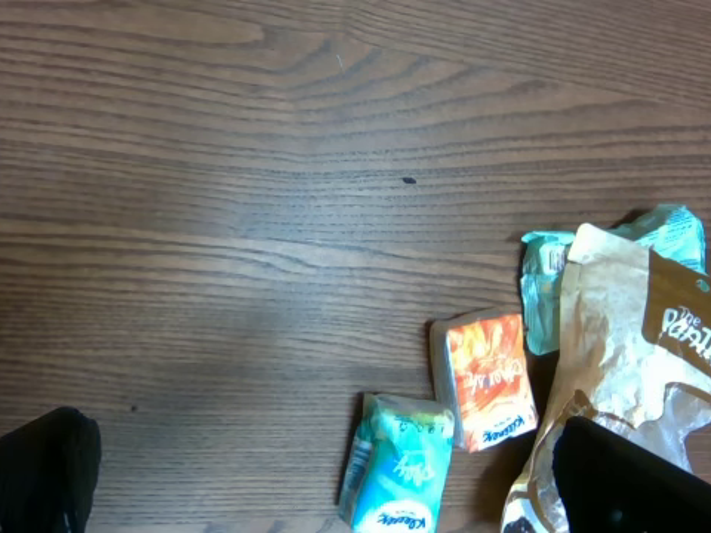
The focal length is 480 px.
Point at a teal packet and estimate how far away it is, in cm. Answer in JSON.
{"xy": [402, 449], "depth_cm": 25.8}
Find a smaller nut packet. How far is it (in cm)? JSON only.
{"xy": [477, 354], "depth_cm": 27.7}
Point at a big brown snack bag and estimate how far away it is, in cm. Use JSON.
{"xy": [679, 357], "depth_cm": 25.7}
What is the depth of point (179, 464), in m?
0.265
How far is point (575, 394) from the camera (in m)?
0.275
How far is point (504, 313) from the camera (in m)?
0.308
